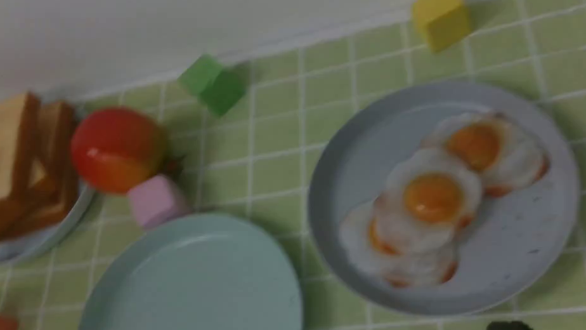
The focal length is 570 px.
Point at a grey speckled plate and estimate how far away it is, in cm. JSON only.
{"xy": [516, 237], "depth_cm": 38.1}
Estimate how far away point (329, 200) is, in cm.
43.7
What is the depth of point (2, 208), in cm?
47.4
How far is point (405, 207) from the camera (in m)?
0.397
